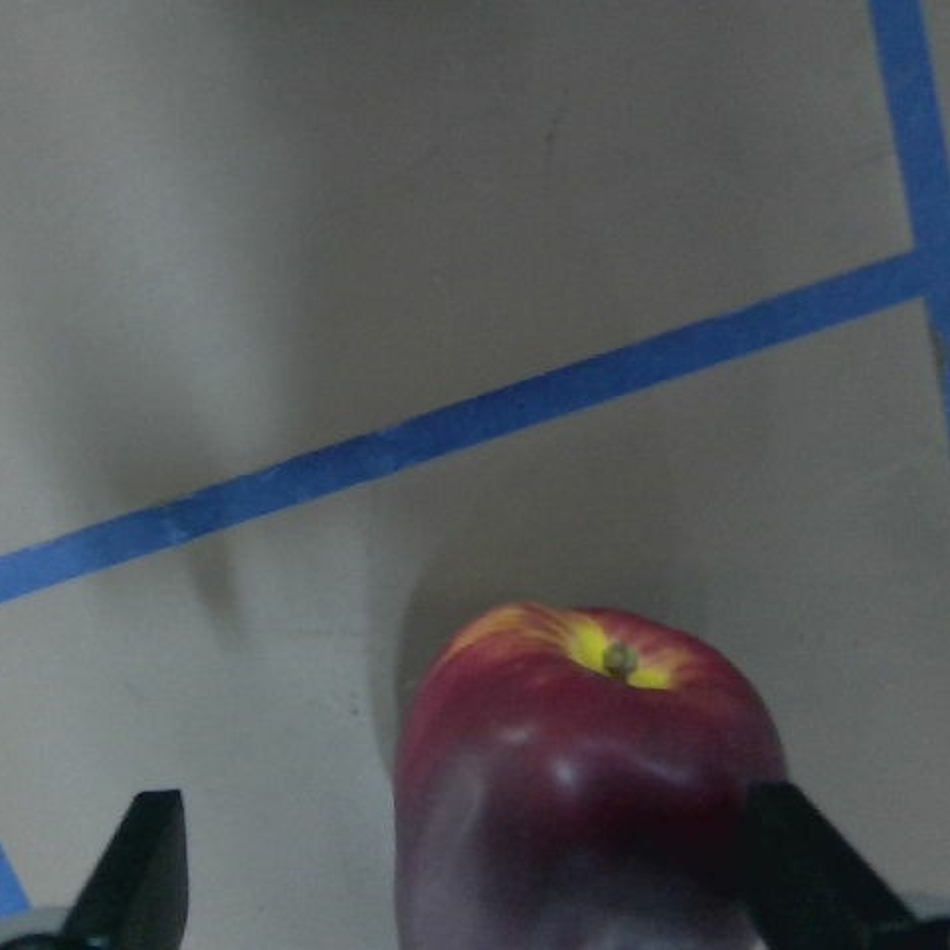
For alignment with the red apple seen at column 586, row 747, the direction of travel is right.
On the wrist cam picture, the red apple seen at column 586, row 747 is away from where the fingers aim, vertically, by 1.6 centimetres up.
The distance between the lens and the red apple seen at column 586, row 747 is 14.6 centimetres.
